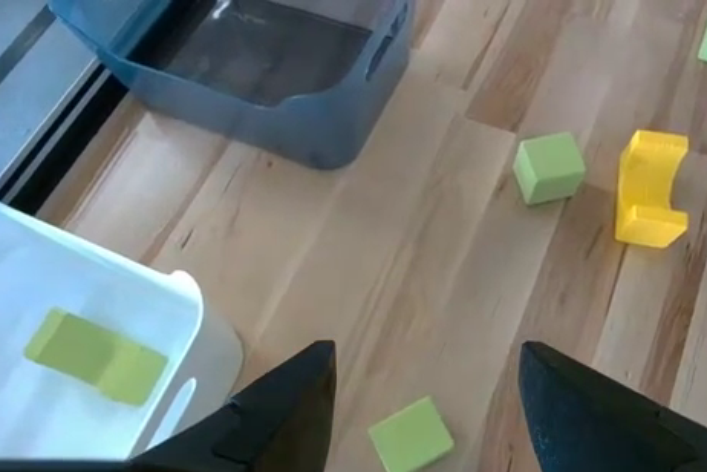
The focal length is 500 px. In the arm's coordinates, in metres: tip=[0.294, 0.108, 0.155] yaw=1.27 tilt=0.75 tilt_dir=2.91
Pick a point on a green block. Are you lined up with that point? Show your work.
Green block: at (94, 353)
Spot straight below the gripper: (433, 434)
Error right in the image ~ -0.186 m
Error up in the image ~ 0.043 m
Image right, in the arm's axes = (cos(yaw), sin(yaw)) = (cos(1.27), sin(1.27)) = (0.296, 0.955)
Image up, in the arm's axes = (-sin(yaw), cos(yaw)) = (-0.955, 0.296)
Move = error right * image right + error up * image up = -0.186 * (0.296, 0.955) + 0.043 * (-0.955, 0.296) = (-0.096, -0.165) m
Goal = tip + move = (0.294, 0.108) + (-0.096, -0.165) = (0.198, -0.057) m
Length of the move = sqrt((-0.096)**2 + (-0.165)**2) = 0.191 m
Lined up (within 0.02 m)? 0.191 >= 0.02, so no
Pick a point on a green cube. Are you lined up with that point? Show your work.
Green cube: at (410, 439)
Spot straight below the gripper: (433, 434)
Error right in the image ~ -0.012 m
Error up in the image ~ -0.003 m
Image right, in the arm's axes = (cos(yaw), sin(yaw)) = (cos(1.27), sin(1.27)) = (0.296, 0.955)
Image up, in the arm's axes = (-sin(yaw), cos(yaw)) = (-0.955, 0.296)
Move = error right * image right + error up * image up = -0.012 * (0.296, 0.955) + (-0.003) * (-0.955, 0.296) = (-0.001, -0.012) m
Goal = tip + move = (0.294, 0.108) + (-0.001, -0.012) = (0.293, 0.096) m
Length of the move = sqrt((-0.001)**2 + (-0.012)**2) = 0.012 m
Lined up (within 0.02 m)? 0.012 < 0.02, so yes
